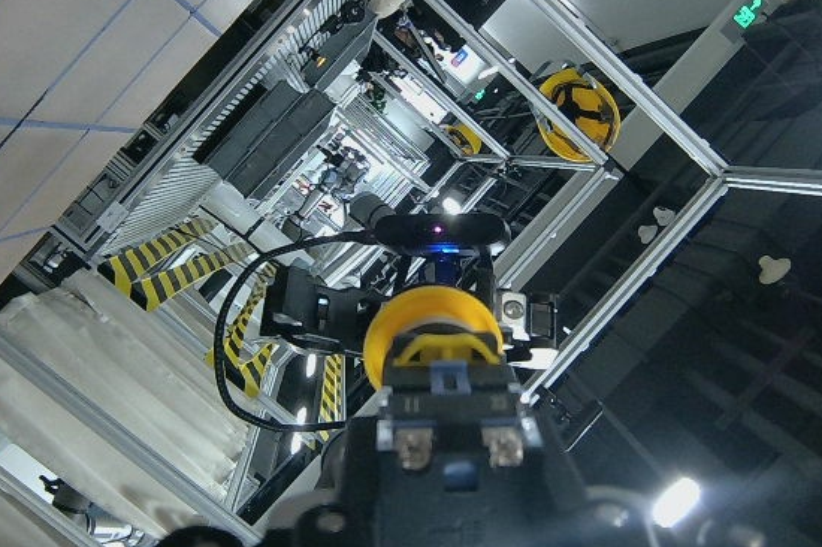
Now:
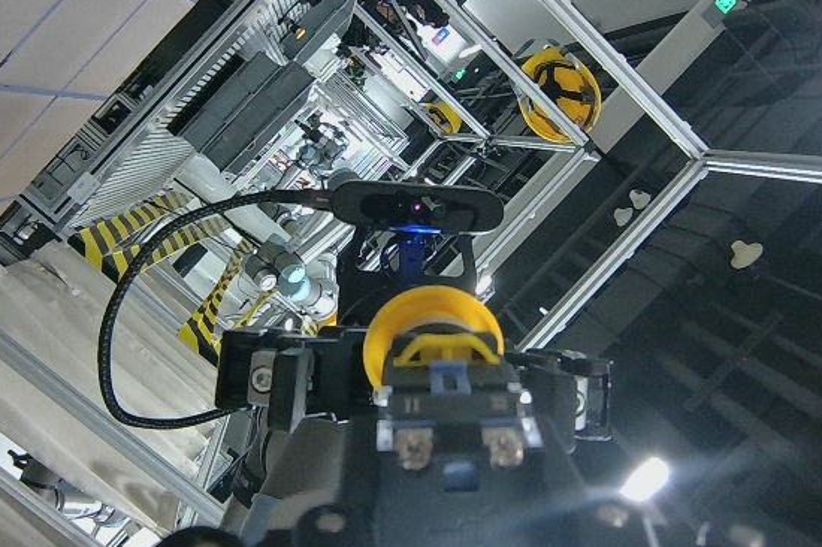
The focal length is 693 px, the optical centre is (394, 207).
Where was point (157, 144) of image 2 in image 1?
[183, 172]
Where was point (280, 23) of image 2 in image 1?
[301, 51]
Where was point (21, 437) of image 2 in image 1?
[53, 461]
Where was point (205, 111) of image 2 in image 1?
[229, 139]
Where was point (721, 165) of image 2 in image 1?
[741, 181]
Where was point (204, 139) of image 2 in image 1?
[228, 167]
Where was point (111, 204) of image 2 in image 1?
[138, 232]
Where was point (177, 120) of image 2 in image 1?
[202, 148]
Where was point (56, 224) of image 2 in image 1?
[86, 253]
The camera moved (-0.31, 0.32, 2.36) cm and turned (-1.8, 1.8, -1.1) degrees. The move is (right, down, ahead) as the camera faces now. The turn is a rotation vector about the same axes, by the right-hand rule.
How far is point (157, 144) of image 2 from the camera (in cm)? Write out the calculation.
Match in image 1: (183, 172)
Lens distortion: small
With the camera's turn undone = (183, 172) rotated by (1.8, -1.8, 1.1) degrees = (159, 145)
Parallax in x = 159 - 157 = 2 px, too small to triangulate
Depth by eye: about 206.6 cm
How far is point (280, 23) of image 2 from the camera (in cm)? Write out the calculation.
Match in image 1: (301, 51)
Lens distortion: small
With the camera's turn undone = (301, 51) rotated by (1.8, -1.8, 1.1) degrees = (281, 25)
Parallax in y = 25 - 23 = 2 px, too small to triangulate
Depth by eye: about 222.0 cm
